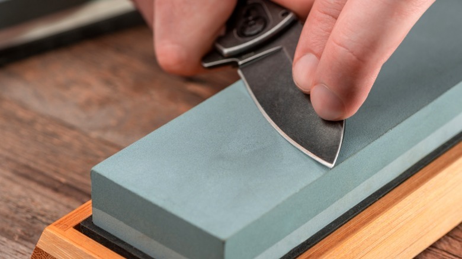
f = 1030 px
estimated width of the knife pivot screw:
1 cm
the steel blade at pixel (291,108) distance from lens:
38 cm
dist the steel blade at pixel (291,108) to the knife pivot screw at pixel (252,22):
6 cm
